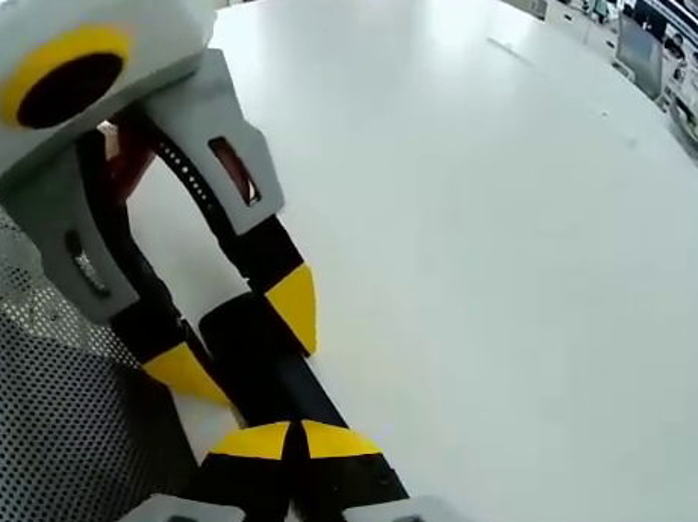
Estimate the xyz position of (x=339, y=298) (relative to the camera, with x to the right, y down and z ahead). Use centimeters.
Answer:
(-0.5, 2.2, 18.2)

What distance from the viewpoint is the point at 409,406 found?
0.155m

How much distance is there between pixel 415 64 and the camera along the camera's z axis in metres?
0.331

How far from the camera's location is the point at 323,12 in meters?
0.466

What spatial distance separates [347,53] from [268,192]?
0.324 m

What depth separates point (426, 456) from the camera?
0.464ft

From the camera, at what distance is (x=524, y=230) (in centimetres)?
20.6

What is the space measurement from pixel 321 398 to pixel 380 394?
0.104ft

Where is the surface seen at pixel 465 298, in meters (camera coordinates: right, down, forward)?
(0.071, 0.022, 0.183)

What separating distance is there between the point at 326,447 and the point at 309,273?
80mm

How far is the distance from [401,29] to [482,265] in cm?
43.6

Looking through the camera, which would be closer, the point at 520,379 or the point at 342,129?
the point at 520,379

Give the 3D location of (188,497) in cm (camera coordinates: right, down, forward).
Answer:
(-3.7, 5.9, 5.5)

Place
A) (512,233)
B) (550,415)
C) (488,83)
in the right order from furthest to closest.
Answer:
(488,83), (512,233), (550,415)

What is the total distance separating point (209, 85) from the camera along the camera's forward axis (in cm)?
9.2

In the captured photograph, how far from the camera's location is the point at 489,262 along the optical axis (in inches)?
7.66

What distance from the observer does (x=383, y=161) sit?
0.763 feet

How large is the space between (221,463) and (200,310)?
12.1 cm

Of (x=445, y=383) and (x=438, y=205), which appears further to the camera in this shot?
(x=438, y=205)

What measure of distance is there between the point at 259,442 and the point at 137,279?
0.083 meters

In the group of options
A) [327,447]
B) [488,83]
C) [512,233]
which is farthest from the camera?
[488,83]

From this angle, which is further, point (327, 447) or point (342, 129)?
point (342, 129)

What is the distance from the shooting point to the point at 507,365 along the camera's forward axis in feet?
0.542
